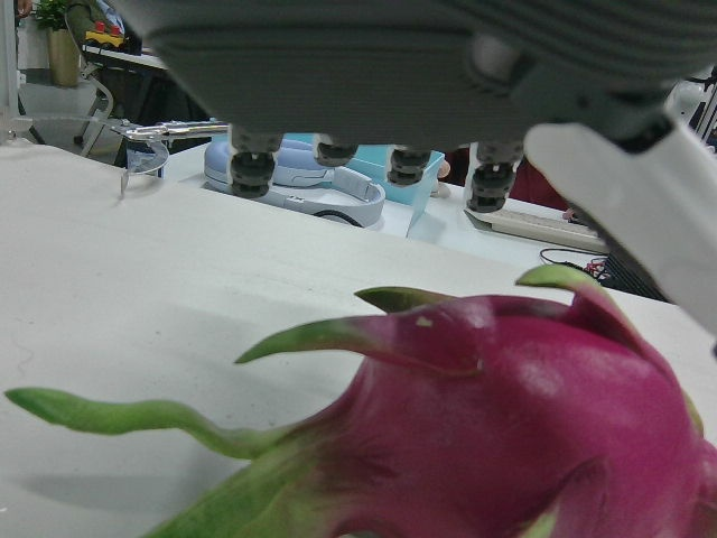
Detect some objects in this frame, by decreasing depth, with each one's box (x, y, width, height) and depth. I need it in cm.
- white keyboard: [466, 208, 142, 45], 88.8 cm
- light blue headphones: [204, 140, 181, 86], 64.2 cm
- pink dragon fruit: [7, 267, 710, 271], 14.0 cm

